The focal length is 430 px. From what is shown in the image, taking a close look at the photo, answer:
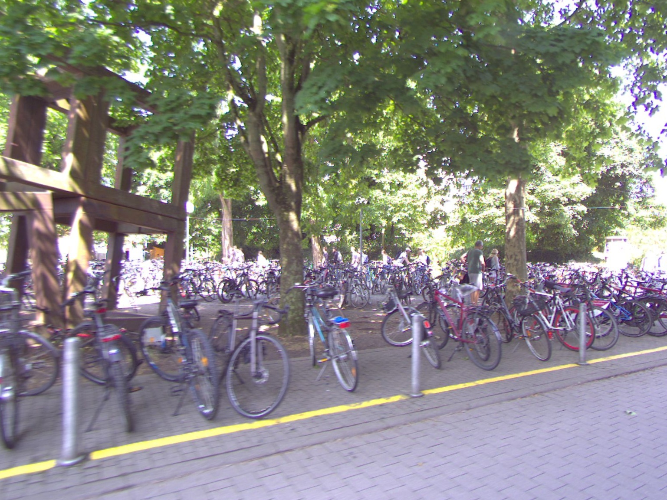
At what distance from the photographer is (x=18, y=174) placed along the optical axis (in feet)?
20.6

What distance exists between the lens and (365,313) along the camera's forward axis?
1059cm

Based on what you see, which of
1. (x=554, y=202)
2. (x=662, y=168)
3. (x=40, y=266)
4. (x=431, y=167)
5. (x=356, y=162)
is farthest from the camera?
(x=554, y=202)

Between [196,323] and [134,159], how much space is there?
16.5 feet

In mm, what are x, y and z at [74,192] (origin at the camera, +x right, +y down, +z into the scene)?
(-4208, -902, 7011)

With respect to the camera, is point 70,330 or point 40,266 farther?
point 40,266

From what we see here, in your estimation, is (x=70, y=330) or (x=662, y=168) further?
(x=662, y=168)

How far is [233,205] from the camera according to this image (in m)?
32.7

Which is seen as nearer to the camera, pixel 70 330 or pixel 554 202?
pixel 70 330

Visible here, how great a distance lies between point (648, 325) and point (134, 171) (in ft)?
33.5

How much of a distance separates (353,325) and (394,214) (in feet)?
56.7

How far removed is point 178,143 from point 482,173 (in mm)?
3373

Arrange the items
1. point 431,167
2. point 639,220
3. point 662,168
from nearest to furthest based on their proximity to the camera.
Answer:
point 431,167
point 662,168
point 639,220

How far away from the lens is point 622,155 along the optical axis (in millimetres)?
23900

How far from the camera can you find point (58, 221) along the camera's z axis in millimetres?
8728

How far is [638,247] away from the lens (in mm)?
26955

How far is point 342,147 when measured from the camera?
491 centimetres

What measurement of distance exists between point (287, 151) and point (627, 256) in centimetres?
2905

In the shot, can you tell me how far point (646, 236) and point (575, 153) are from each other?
28834 mm

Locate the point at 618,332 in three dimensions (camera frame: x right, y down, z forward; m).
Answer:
(5.44, 1.52, 8.06)

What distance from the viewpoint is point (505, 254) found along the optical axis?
32.4 ft

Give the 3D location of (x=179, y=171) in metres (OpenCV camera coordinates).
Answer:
(-3.17, -1.57, 8.89)

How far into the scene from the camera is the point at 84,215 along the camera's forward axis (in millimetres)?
7184
